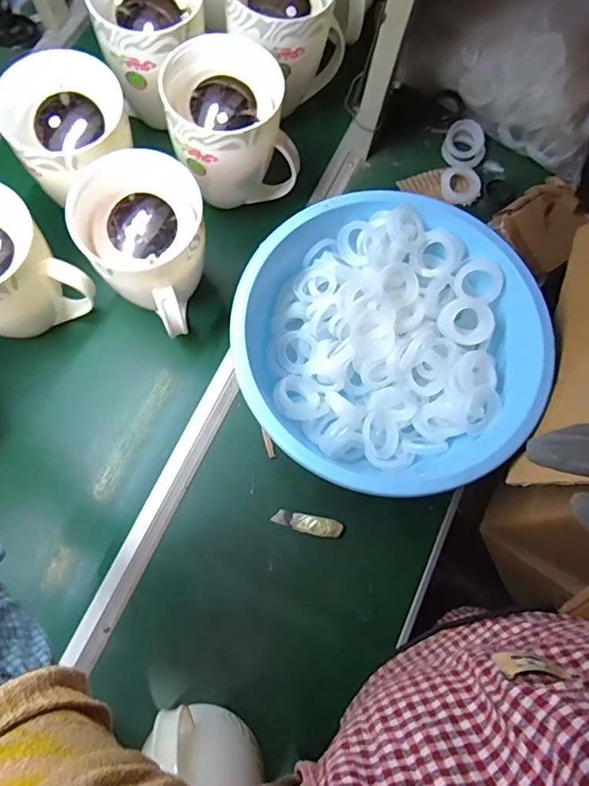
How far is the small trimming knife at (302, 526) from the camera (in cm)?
63.2
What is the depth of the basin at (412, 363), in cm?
62.5
